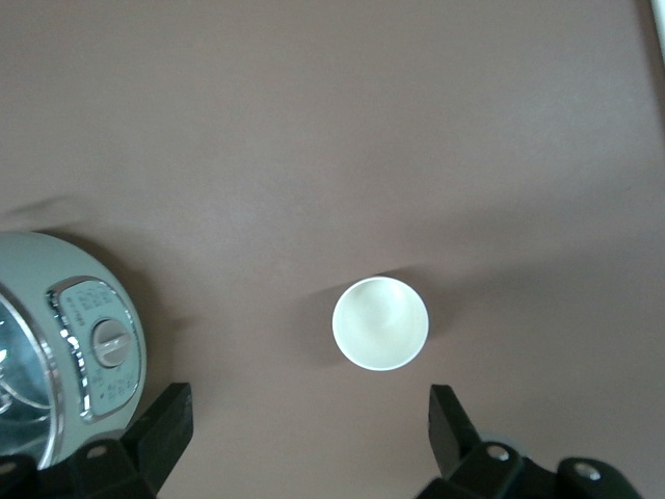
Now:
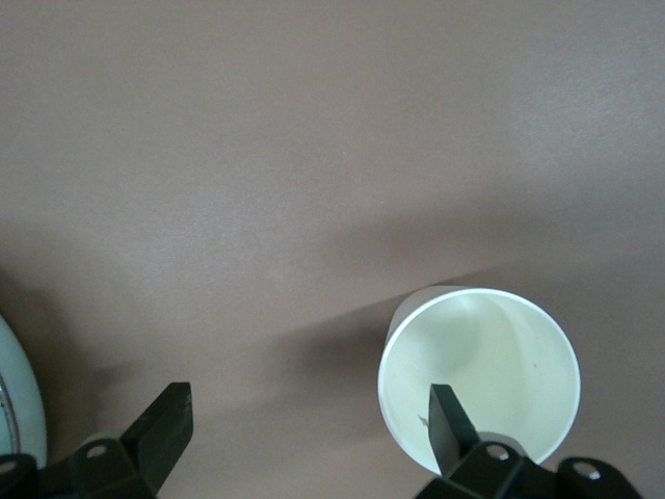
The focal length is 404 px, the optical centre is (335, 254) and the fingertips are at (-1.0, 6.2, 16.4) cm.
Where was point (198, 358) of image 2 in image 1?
[236, 314]
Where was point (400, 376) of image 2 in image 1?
[350, 324]
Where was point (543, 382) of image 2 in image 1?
[414, 331]
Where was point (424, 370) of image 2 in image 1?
[362, 322]
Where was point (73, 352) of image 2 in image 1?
[159, 308]
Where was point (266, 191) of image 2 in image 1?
[278, 217]
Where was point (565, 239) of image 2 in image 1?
[453, 250]
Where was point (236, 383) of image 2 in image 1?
[258, 329]
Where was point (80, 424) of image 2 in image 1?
[163, 351]
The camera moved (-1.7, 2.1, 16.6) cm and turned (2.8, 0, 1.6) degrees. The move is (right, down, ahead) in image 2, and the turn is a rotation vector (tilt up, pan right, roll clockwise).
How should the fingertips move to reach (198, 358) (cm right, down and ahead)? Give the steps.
Match in image 1: (236, 314)
Lens distortion: small
Without the rotation = (236, 314) rotated by (-2.8, 0, -1.6) degrees = (237, 337)
Disparity in x = 237 − 198 = 39 px
Pixels from centre = 237 − 335 = -98 px
Depth = (focal length × move right − pixels from centre × move ahead) ÷ disparity = (404 × (-1.7) − (-98) × 16.6) ÷ 39 = (-686.8 − (-1626.8)) ÷ 39 = 940 ÷ 39 = 24.1 cm
Right of the camera = (x − centre x) × depth ÷ focal length = (198 − 335) × 24.1 ÷ 404 = -8.2 cm
Down from the camera = (y − centre y) × depth ÷ focal length = (358 − 254) × 24.1 ÷ 404 = 6.2 cm
Offset = (right, down, depth) − fingertips = (-8.2, 6.2, 24.1) − (-1.0, 6.2, 16.4) = (-7.2, 0.0, 7.7) cm
Between the fingers? no
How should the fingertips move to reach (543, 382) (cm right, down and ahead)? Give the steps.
Match in image 1: (414, 331)
Lens distortion: small
Without the rotation = (414, 331) rotated by (-2.8, 0, -1.6) degrees = (417, 349)
Disparity in x = 417 − 543 = -126 px
Pixels from centre = 417 − 335 = 82 px
Depth = (focal length × move right − pixels from centre × move ahead) ÷ disparity = (404 × (-1.7) − 82 × 16.6) ÷ (-126) = (-686.8 − 1361.2) ÷ (-126) = -2048 ÷ (-126) = 16.3 cm
Right of the camera = (x − centre x) × depth ÷ focal length = (543 − 335) × 16.3 ÷ 404 = 8.4 cm
Down from the camera = (y − centre y) × depth ÷ focal length = (382 − 254) × 16.3 ÷ 404 = 5.2 cm
Offset = (right, down, depth) − fingertips = (8.4, 5.2, 16.3) − (-1.0, 6.2, 16.4) = (9.4, -1.0, -0.1) cm
Between the fingers? no
